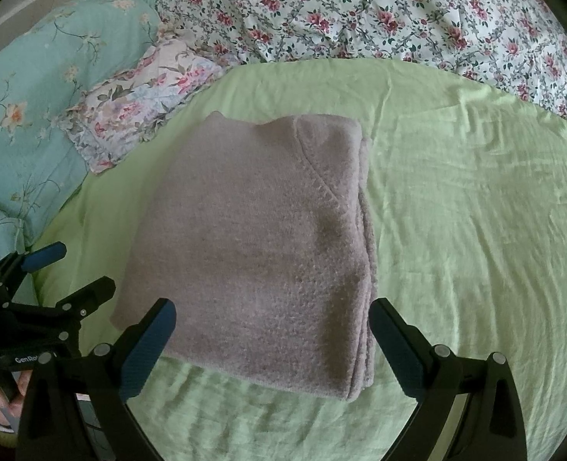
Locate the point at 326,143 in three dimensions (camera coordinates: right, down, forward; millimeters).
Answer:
(44, -89, 230)

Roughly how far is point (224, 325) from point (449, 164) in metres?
0.313

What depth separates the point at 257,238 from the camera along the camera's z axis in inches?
7.49

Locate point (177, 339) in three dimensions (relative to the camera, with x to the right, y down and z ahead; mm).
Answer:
(-84, 87, 162)

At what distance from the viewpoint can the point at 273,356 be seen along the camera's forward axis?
14.6 centimetres

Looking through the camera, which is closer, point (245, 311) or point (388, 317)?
point (388, 317)

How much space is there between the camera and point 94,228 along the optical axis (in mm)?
333

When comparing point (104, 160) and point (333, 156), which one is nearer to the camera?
point (333, 156)

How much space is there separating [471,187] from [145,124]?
0.647 metres

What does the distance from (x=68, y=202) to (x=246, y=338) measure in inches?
23.73

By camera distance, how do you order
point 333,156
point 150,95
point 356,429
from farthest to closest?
point 150,95 > point 333,156 > point 356,429

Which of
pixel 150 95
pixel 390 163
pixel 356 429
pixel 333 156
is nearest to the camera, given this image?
pixel 356 429

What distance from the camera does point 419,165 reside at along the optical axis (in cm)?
25.2

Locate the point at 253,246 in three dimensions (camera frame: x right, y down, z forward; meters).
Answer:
(-0.024, 0.013, 0.187)

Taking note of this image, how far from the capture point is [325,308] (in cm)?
15.2

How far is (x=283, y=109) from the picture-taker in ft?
1.208

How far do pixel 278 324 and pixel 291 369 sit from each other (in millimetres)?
34

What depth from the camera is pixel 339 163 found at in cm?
20.6

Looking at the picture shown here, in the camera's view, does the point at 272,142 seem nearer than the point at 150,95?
Yes

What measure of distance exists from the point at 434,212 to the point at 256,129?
0.235 m

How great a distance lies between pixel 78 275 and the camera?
276mm

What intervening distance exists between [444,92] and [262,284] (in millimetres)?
437

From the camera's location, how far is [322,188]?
0.198 m
